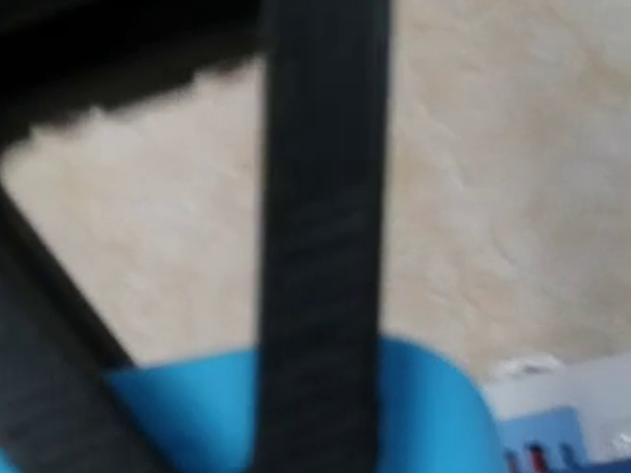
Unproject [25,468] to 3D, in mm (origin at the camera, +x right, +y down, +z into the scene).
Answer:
(-22, 18, 72)

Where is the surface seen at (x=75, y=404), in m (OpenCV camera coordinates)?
(-0.018, 0.013, 0.073)

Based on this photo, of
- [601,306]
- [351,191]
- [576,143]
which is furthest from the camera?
[576,143]

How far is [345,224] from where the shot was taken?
75mm

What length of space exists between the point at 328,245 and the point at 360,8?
0.018m

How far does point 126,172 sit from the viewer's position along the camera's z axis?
1.294 ft

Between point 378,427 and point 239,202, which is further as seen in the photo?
point 239,202

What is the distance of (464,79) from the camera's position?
409 mm

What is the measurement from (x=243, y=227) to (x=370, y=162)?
30.9cm

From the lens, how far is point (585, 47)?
41.5 cm

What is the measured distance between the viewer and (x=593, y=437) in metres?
0.316

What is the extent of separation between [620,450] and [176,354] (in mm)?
163

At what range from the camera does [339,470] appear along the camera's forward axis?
76mm

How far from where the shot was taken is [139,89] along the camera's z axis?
0.342ft

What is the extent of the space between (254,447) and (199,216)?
0.315 m

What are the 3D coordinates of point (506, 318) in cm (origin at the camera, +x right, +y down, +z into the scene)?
(7.2, 3.0, 36.5)

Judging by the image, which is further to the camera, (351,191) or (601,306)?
(601,306)

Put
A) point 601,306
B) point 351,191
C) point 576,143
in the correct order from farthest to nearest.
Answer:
point 576,143 > point 601,306 > point 351,191

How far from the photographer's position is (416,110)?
40.3 centimetres

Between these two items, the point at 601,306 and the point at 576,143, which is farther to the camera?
the point at 576,143

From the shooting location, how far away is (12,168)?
1.302ft

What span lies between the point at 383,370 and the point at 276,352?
0.011 metres

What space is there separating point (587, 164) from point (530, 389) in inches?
4.36
